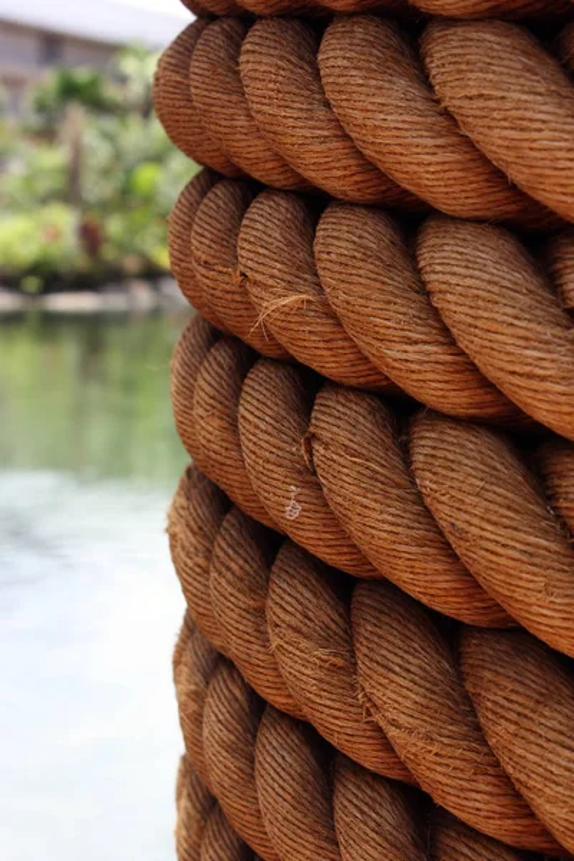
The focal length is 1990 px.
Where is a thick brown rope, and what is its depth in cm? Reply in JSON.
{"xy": [184, 105], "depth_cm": 76.0}
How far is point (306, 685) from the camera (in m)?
0.68
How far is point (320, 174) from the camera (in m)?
0.67
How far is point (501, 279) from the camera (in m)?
0.62
